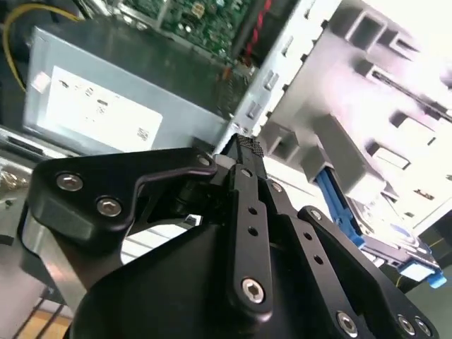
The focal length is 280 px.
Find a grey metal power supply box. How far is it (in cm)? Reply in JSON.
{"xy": [114, 87], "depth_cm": 19.4}
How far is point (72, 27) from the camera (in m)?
0.202
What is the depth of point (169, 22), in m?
0.294
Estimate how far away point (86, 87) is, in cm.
19.5
